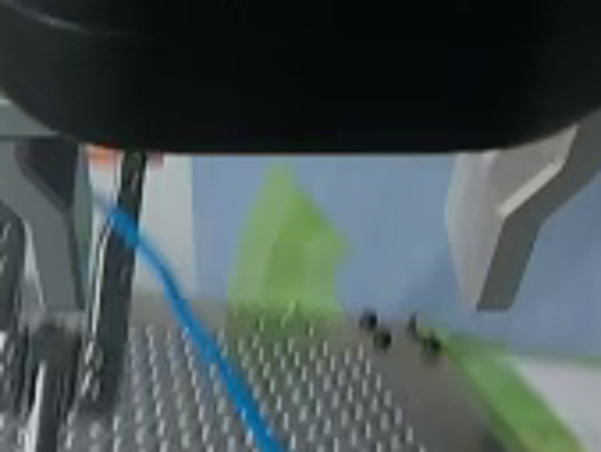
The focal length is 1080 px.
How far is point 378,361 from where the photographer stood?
1.983 feet

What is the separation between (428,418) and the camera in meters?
0.540

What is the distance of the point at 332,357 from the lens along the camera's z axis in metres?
0.595

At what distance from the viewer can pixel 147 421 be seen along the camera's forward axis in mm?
476

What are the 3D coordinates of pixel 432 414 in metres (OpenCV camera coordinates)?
(0.065, 0.094, 0.544)

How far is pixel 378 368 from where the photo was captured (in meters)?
0.592

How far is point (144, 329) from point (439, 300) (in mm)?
319

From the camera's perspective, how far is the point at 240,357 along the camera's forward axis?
1.871ft

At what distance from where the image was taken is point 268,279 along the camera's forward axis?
0.668 meters

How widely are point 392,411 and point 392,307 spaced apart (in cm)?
30.6

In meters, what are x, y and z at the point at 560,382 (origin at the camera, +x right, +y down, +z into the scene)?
(0.147, 0.089, 0.634)

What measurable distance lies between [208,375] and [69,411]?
1.015ft

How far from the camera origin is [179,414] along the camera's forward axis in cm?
48.8

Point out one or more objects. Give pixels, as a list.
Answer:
- blue cable [261,435]
- clip [48,322]
